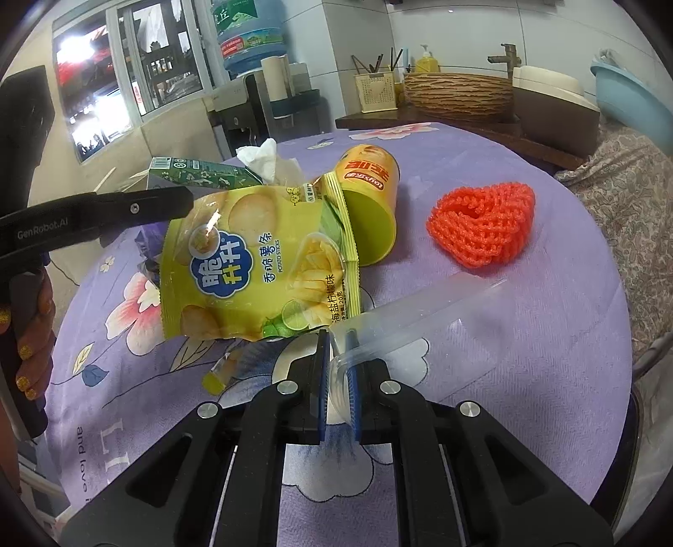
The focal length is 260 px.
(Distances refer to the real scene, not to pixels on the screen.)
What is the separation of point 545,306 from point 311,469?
0.176 metres

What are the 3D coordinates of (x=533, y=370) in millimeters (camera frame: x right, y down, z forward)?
(115, 58, 110)

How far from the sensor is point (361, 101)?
80.4 centimetres

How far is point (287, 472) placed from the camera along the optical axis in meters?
0.102

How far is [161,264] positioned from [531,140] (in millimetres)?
700

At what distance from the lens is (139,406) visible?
134 mm

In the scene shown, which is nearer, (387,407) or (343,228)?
(387,407)

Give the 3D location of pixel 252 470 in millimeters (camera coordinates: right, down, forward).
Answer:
(-19, 45, 44)

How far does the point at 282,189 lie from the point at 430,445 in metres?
0.146

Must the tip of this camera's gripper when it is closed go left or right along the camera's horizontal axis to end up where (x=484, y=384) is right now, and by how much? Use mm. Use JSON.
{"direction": "right", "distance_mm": 80}

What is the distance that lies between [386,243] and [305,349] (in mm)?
93

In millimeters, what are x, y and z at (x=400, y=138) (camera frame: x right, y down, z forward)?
(98, -205, 353)

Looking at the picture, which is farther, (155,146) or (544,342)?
(155,146)

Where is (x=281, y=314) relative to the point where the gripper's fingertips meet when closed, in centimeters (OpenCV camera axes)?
(-3.2, -1.2, 1.2)

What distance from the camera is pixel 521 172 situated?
233 millimetres

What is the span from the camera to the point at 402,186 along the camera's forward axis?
10.63 inches

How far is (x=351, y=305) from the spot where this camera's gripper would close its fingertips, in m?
0.024

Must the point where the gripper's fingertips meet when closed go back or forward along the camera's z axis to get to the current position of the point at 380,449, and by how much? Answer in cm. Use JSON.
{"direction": "back", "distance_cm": 2.4}

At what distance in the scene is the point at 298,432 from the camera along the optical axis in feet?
0.212

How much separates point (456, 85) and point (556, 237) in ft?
1.846

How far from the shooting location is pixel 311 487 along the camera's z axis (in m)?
0.094

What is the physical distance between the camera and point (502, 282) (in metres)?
0.158

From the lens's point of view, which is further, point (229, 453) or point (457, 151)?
point (457, 151)

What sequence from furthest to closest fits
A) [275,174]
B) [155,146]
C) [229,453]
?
[155,146] > [275,174] > [229,453]

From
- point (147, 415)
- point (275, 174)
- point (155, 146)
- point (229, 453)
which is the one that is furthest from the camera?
point (155, 146)

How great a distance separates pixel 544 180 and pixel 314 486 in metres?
0.351

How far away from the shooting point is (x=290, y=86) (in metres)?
0.689
